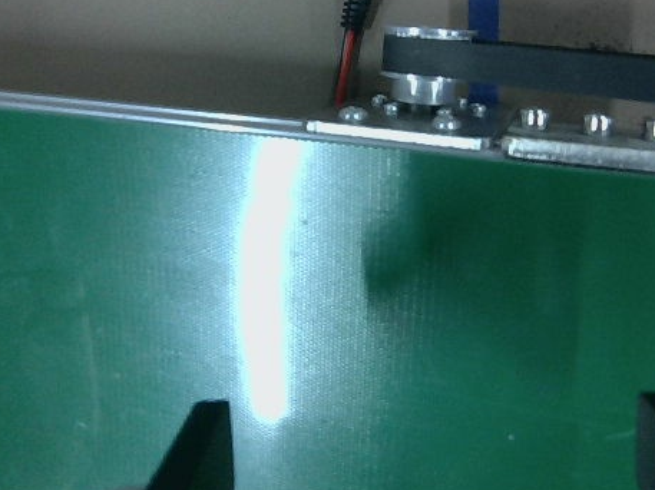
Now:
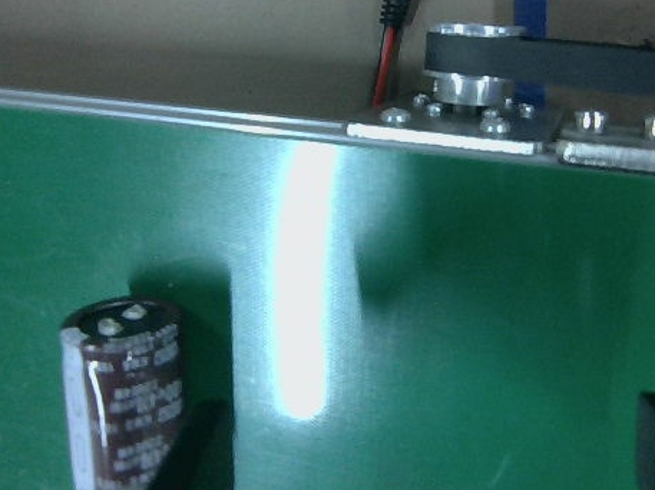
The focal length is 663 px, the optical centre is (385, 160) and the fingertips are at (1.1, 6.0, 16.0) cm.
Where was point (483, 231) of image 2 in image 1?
[436, 222]
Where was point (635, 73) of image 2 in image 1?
[582, 75]
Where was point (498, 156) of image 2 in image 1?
[448, 151]
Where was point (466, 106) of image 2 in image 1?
[421, 105]
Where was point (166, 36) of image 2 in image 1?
[132, 37]
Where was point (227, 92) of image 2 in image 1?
[192, 92]
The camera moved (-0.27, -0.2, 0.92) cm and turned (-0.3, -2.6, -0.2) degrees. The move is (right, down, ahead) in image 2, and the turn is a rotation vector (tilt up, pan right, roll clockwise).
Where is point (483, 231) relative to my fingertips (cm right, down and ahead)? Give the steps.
Match in image 1: (436, 222)
Lens distortion: small
Without the rotation = (436, 222) rotated by (0.3, 2.6, 0.2) degrees = (466, 219)
Parallax in x = 466 − 483 = -17 px
Pixels from centre = 466 − 385 = 81 px
Depth = (focal length × move right − pixels from centre × move ahead) / parallax = (663 × (-0.27) − 81 × 0.92) / (-17) = (-179.01 − 74.52) / (-17) = -253.53 / (-17) = 14.9 cm
Right of the camera = (x − centre x) × depth / focal length = (483 − 385) × 14.9 / 663 = 2.2 cm
Down from the camera = (y − centre y) × depth / focal length = (231 − 160) × 14.9 / 663 = 1.6 cm
From the fingertips = (right, down, depth) − fingertips = (2.2, 1.6, 14.9) − (1.1, 6.0, 16.0) = (1.1, -4.4, -1.1) cm
Between the fingers? no
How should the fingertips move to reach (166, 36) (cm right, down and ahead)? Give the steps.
Match in image 1: (132, 37)
Lens distortion: small
Without the rotation = (132, 37) rotated by (0.3, 2.6, 0.2) degrees = (166, 35)
Parallax in y = 35 − 36 = -1 px, too small to triangulate
Depth ≈ 24.6 cm
Right of the camera = (x − centre x) × depth / focal length = (166 − 385) × 24.6 / 663 = -8.1 cm
Down from the camera = (y − centre y) × depth / focal length = (36 − 160) × 24.6 / 663 = -4.6 cm
From the fingertips = (right, down, depth) − fingertips = (-8.1, -4.6, 24.6) − (1.1, 6.0, 16.0) = (-9.2, -10.6, 8.6) cm
Between the fingers? no
